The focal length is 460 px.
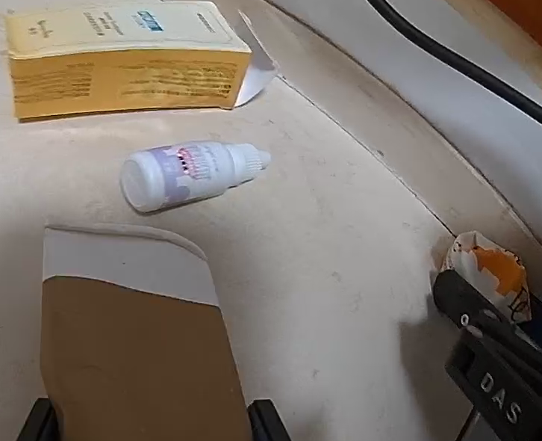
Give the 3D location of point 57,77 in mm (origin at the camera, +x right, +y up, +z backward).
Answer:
(-93, 69, -189)

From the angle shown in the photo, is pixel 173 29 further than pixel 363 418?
Yes

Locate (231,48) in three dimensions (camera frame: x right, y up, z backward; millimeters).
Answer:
(-16, 89, -226)

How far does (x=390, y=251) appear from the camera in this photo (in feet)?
0.79

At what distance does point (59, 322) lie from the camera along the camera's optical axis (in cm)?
10.6

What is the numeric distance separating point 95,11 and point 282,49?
12.2cm

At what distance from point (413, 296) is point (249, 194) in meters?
0.10

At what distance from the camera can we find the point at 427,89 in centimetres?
24.1

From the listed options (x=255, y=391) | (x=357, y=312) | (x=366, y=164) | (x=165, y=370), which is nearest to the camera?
(x=165, y=370)

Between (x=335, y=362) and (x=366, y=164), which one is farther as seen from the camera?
(x=366, y=164)

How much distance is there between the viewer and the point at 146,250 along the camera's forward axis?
0.408ft

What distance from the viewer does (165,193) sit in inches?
7.20

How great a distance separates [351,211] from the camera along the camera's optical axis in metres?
0.25

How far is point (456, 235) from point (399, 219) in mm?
43

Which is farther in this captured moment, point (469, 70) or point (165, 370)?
point (469, 70)

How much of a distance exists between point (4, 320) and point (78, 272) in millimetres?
59

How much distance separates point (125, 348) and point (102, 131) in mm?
144

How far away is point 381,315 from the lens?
0.21 metres

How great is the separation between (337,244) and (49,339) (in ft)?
0.51

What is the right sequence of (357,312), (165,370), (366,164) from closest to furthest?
(165,370)
(357,312)
(366,164)

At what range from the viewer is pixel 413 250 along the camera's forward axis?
250 mm

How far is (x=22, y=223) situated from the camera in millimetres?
171

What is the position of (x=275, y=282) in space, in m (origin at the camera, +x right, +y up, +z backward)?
(0.002, -0.027, -0.201)
